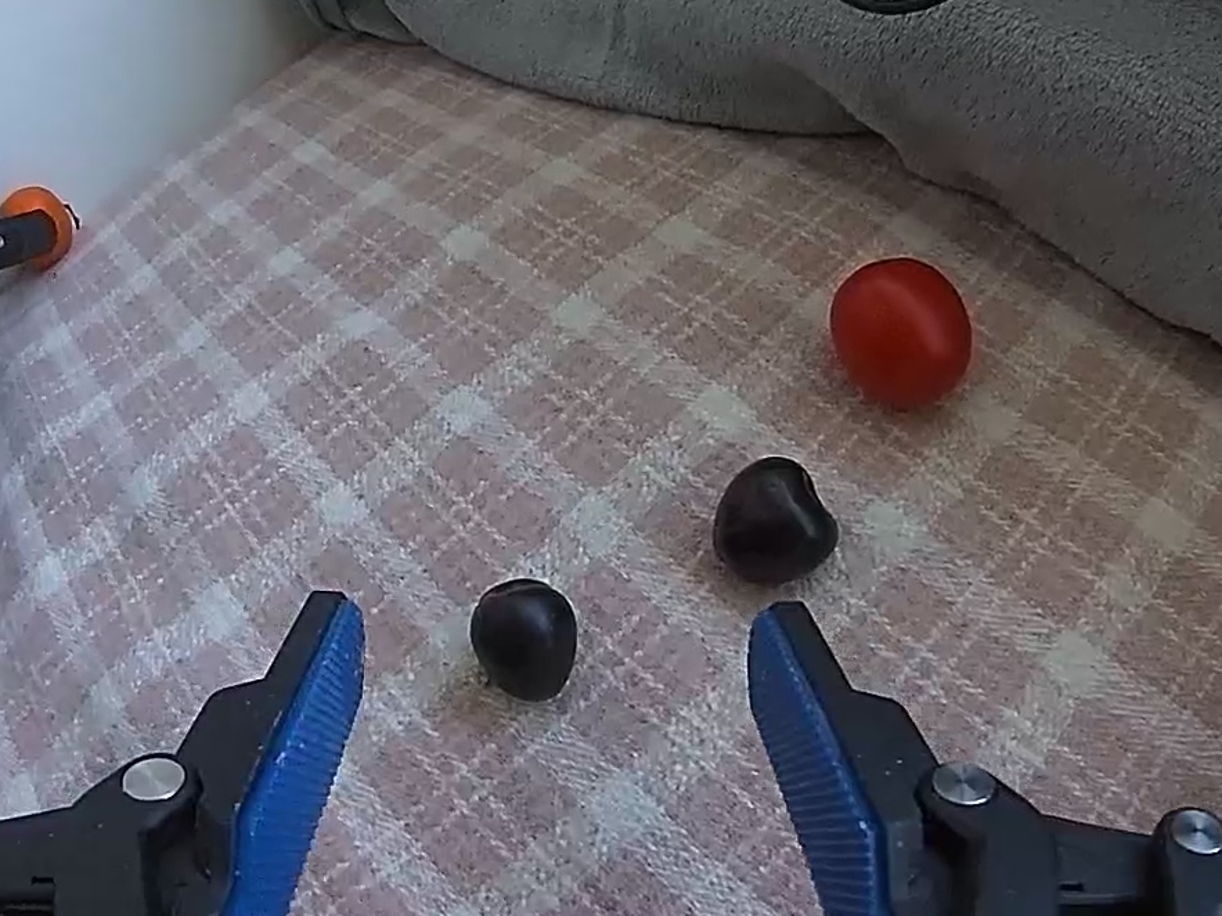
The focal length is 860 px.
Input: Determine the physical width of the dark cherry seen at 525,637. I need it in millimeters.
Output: About 20 millimeters.
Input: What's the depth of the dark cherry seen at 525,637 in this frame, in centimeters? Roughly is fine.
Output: About 15 centimeters.
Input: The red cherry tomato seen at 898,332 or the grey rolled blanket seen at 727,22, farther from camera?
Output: The grey rolled blanket.
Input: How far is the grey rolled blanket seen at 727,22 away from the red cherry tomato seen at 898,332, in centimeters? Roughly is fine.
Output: About 11 centimeters.
